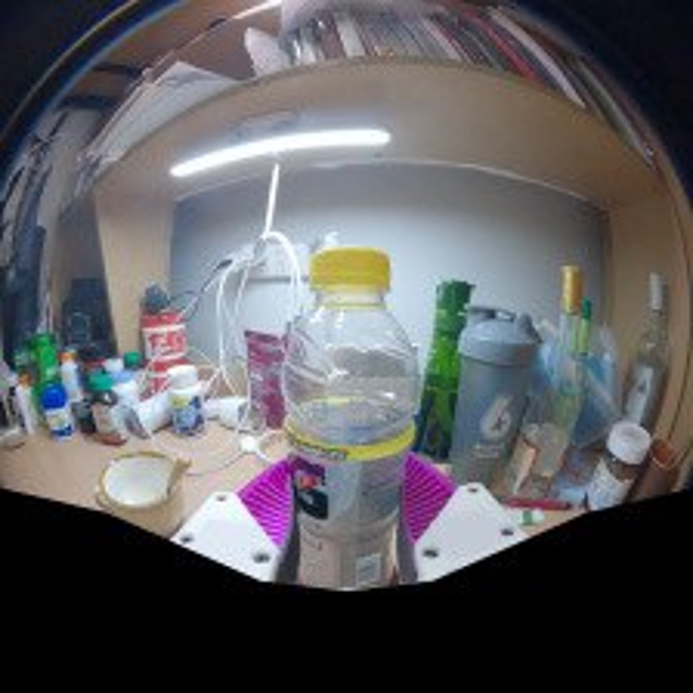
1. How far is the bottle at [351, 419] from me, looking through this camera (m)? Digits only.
0.091
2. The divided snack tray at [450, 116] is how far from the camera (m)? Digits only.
not found
